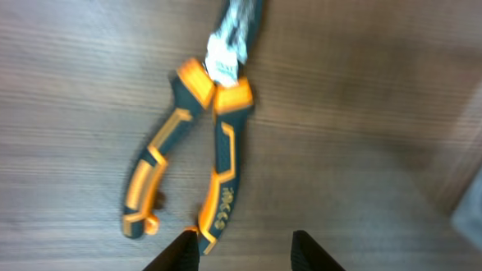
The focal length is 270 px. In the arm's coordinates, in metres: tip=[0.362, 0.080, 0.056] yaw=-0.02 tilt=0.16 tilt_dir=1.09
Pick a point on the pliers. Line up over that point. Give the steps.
Pliers: at (206, 81)
Going straight down, the gripper lands at: (239, 181)
Offset right in the picture ~ -0.016 m
Offset up in the picture ~ 0.052 m
Picture right, in the arm's axes = (cos(yaw), sin(yaw)) = (cos(-0.02), sin(-0.02)) = (1.000, -0.020)
Picture up, in the arm's axes = (-sin(yaw), cos(yaw)) = (0.020, 1.000)
Move = offset right * picture right + offset up * picture up = -0.016 * (1.000, -0.020) + 0.052 * (0.020, 1.000) = (-0.015, 0.052) m
New position = tip + move = (0.362, 0.080) + (-0.015, 0.052) = (0.347, 0.132) m
Length of the move = sqrt((-0.015)**2 + 0.052**2) = 0.054 m
Lined up before the move (within 0.02 m)? 0.054 >= 0.02, so no
